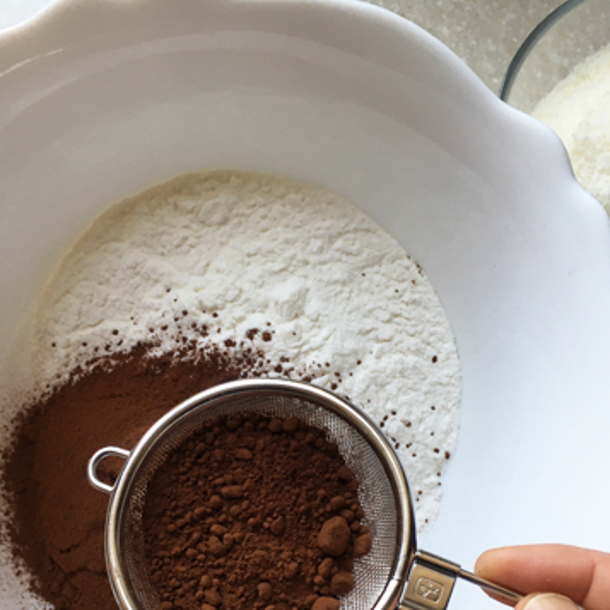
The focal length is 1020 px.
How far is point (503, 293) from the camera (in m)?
0.26
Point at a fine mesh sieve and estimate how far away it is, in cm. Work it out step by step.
Position in the image: (369, 574)
Endpoints: (89, 479), (516, 595)
Apparent span = sqrt((516 - 89)^2 + (595 - 479)^2) = 442 px
True span: about 10.9 cm
Distance from the camera = focal length * true span / apparent span = 1020 * 10.9 / 442 = 25.2 cm
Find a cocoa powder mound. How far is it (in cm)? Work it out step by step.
Position in the image: (67, 492)
Endpoints: (46, 602), (142, 346)
Apparent span = sqrt((142 - 46)^2 + (602 - 346)^2) = 273 px
True span: about 7.1 cm
Distance from the camera = focal length * true span / apparent span = 1020 * 7.1 / 273 = 26.5 cm
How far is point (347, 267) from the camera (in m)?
0.27
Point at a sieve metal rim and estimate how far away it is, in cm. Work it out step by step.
Position in the image: (123, 503)
Endpoints: (106, 561), (410, 503)
Apparent span = sqrt((410 - 106)^2 + (561 - 503)^2) = 309 px
True span: about 7.5 cm
Distance from the camera = focal length * true span / apparent span = 1020 * 7.5 / 309 = 24.8 cm
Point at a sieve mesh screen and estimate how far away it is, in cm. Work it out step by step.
Position in the image: (364, 568)
Endpoints: (129, 585), (392, 489)
Apparent span = sqrt((392 - 129)^2 + (585 - 489)^2) = 280 px
True span: about 7.0 cm
Distance from the camera = focal length * true span / apparent span = 1020 * 7.0 / 280 = 25.5 cm
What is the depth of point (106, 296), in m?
0.27
